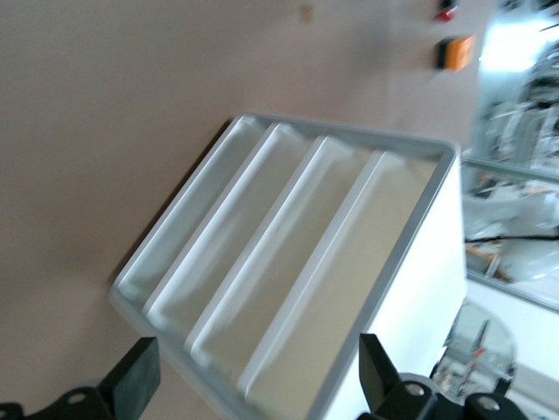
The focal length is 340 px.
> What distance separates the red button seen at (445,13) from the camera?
33.2 in
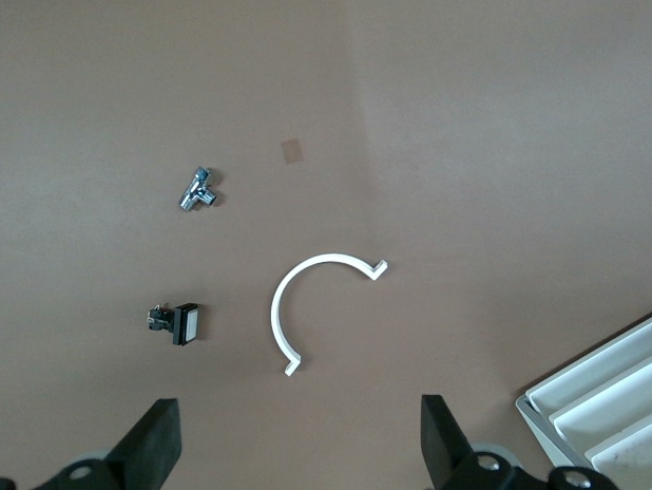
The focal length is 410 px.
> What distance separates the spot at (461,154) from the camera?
21.0 in
